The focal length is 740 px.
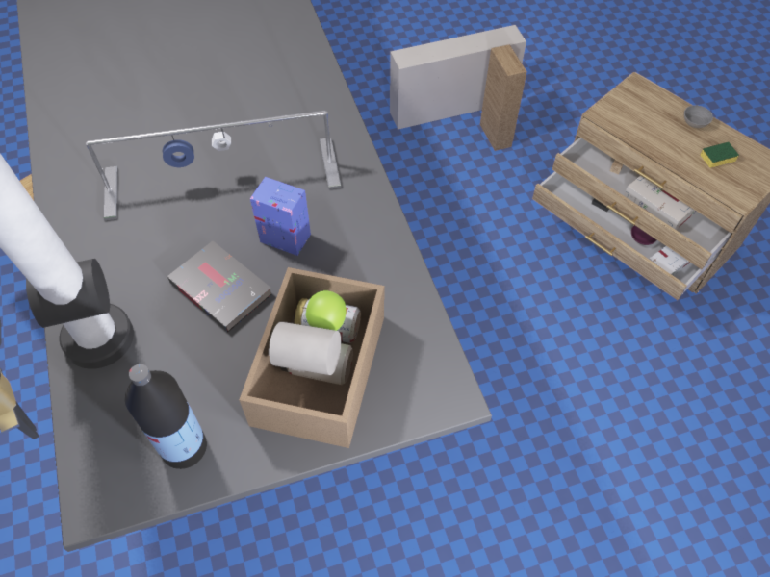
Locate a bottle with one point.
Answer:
(165,416)

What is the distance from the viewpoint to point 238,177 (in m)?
1.790

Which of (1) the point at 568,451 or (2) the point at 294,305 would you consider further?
(1) the point at 568,451

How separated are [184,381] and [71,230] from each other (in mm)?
496

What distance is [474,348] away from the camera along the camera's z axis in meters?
2.551

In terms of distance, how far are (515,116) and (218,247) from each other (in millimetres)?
1664

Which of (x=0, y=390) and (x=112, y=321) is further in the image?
(x=112, y=321)

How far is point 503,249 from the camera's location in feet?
9.135

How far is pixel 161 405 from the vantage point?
119.2 cm

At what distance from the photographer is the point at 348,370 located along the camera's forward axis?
147.2 cm

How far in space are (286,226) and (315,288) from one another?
16.2 cm

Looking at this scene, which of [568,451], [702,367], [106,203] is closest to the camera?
[106,203]

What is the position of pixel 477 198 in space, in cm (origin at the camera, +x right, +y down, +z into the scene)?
(36.6, -35.5, 292.1)

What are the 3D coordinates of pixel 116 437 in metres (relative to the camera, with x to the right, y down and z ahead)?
(-0.515, 0.286, 1.424)

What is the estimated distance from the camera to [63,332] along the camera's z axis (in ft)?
4.959

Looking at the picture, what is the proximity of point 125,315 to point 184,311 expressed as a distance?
11.9cm

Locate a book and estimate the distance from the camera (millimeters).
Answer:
(219, 286), 1587 millimeters

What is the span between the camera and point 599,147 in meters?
2.571

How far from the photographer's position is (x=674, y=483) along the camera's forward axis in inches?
90.22
